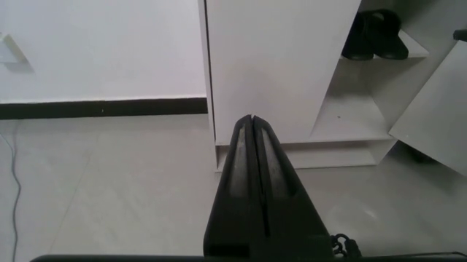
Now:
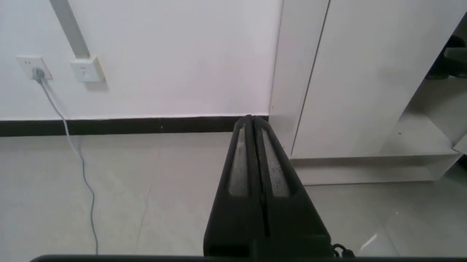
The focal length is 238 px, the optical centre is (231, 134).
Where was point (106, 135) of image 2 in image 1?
[42, 118]
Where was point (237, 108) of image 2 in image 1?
[175, 90]
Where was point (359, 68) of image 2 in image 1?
[257, 47]
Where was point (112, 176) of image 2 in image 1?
[43, 161]
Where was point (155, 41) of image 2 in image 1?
[68, 19]
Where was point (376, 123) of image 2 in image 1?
[296, 107]
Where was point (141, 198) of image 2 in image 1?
[68, 184]
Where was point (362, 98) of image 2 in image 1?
[271, 80]
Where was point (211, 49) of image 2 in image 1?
[133, 27]
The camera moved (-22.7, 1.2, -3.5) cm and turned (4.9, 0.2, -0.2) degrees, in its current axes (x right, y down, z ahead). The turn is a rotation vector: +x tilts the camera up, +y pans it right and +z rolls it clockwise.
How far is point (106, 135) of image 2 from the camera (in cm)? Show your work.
Match in image 1: (42, 118)
Lens distortion: small
Without the rotation = (42, 118) rotated by (-4.9, -0.2, 0.2) degrees = (41, 138)
Shift in x = 41 - 106 = -65 px
Pixels from centre = 41 - 231 = -190 px
Depth = (focal length * move right - pixels from centre * move ahead) / shift = (238 * (-22.7) - (-190) * (-3.5)) / (-65) = (-5402.6 - 665) / (-65) = -6067.6 / (-65) = 93.3 cm
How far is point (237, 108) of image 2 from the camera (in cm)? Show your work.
Match in image 1: (175, 90)
Lens distortion: small
Without the rotation = (175, 90) rotated by (-4.9, -0.2, 0.2) degrees = (175, 111)
Shift in x = 175 - 237 = -62 px
Pixels from centre = 175 - 231 = -56 px
Depth = (focal length * move right - pixels from centre * move ahead) / shift = (238 * (-22.7) - (-56) * (-3.5)) / (-62) = (-5402.6 - 196) / (-62) = -5598.6 / (-62) = 90.3 cm
